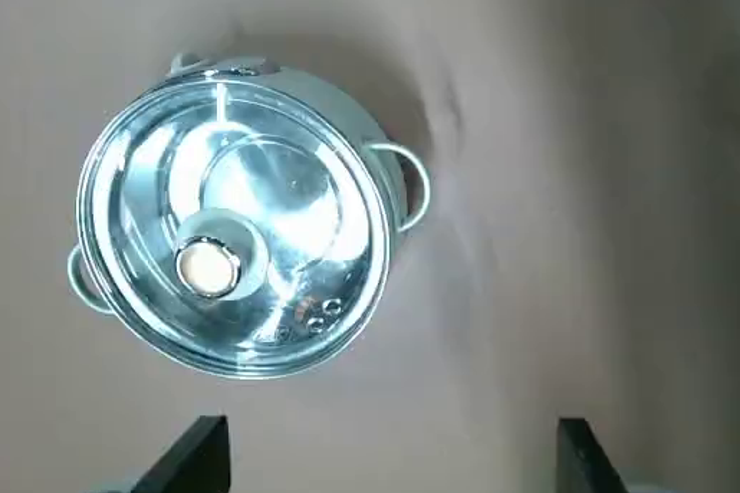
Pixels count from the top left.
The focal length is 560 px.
**Question:** If rows were numbered upward starting from the bottom edge, which of the lid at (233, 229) or the handle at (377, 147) would be in a higher-numbered row?
**Answer:** the handle

**Question:** If a curtain were drawn across the photo starting from the left edge, would the lid be hidden before the centre is?
**Answer:** yes

**Question:** If the lid stays put and the handle is nudged sideways toward it, is the handle nudged right or left?
**Answer:** left

**Question:** Working up from the photo's lower edge, would the lid be met later than the handle?
**Answer:** no

